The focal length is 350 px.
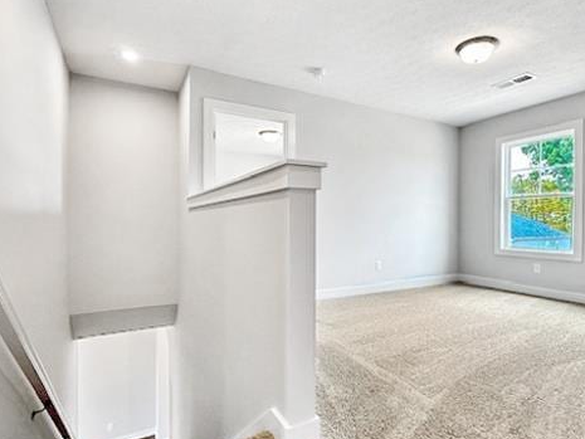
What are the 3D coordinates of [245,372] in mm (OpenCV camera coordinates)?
(-236, 805, 1796)

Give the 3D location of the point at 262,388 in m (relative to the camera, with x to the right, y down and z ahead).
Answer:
(-0.13, 0.78, 1.58)

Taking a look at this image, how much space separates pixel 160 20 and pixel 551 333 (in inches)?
154

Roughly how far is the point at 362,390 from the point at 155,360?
497cm

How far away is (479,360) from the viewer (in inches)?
84.7

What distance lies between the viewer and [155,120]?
159 inches

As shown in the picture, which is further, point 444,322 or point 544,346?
point 444,322

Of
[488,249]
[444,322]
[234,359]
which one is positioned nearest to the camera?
[234,359]

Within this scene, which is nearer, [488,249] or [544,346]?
[544,346]

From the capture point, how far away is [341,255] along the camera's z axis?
4268mm

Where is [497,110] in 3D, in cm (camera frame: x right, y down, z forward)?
(268, -141, 440)

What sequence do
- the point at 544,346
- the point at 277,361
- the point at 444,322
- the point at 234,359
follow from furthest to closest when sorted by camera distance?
the point at 444,322, the point at 544,346, the point at 234,359, the point at 277,361

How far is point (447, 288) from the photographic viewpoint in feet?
15.1

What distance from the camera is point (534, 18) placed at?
8.15 ft

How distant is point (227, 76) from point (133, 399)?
5.17 m

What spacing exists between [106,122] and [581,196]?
5242 millimetres

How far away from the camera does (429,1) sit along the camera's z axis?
2.38 metres

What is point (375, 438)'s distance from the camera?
1371mm

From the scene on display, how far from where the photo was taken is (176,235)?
4.05 meters

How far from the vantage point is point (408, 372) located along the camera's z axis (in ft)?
6.57

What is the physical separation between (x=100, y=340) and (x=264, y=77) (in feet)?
15.2

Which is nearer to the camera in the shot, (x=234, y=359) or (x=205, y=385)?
(x=234, y=359)

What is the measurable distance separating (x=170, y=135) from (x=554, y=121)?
177 inches
